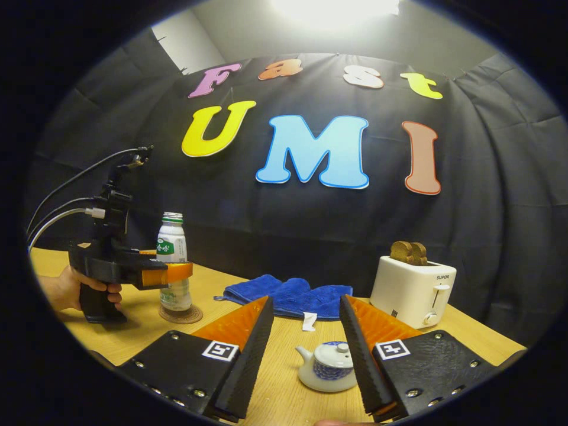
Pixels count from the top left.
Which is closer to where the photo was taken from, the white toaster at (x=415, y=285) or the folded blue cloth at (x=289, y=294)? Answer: The white toaster.
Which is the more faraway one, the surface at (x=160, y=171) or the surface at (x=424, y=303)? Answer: The surface at (x=160, y=171).
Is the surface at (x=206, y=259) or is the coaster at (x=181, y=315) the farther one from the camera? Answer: The surface at (x=206, y=259).
